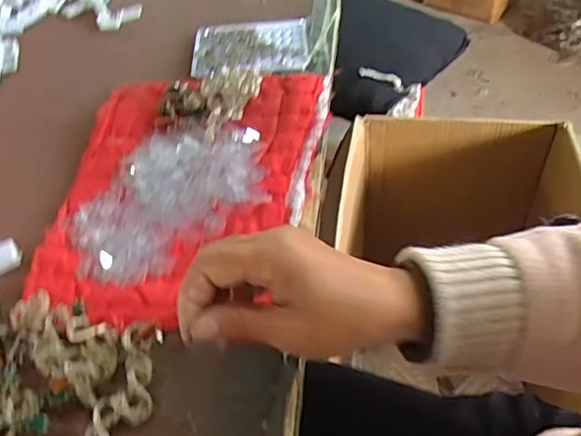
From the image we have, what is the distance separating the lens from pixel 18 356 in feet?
1.31

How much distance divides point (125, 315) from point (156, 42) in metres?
0.41

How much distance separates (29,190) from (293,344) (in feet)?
1.14

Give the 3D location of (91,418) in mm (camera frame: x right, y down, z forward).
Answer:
(-129, 130, 365)

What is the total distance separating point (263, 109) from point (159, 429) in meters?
0.33

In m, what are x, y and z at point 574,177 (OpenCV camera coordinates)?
(0.459, -0.065, 0.908)

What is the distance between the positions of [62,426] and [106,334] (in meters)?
0.07

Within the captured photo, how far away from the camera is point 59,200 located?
0.52 m

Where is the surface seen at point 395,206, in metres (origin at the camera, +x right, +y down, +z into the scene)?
(0.184, -0.021, 0.983)

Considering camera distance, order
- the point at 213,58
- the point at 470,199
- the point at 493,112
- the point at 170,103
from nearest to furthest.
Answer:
1. the point at 170,103
2. the point at 213,58
3. the point at 470,199
4. the point at 493,112

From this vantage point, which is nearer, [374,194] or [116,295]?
[116,295]

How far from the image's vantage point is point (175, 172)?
0.51 metres

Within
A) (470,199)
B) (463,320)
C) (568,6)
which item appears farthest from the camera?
(568,6)

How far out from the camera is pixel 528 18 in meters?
2.00

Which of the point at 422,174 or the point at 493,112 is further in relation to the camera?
the point at 493,112

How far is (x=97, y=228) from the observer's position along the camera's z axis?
1.540 ft

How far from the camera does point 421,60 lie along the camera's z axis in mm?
1264

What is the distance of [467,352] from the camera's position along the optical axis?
1.049ft

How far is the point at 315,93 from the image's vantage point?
577mm

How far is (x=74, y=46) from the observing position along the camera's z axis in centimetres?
70.8

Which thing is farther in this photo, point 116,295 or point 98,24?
point 98,24

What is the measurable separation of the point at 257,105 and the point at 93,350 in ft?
0.96
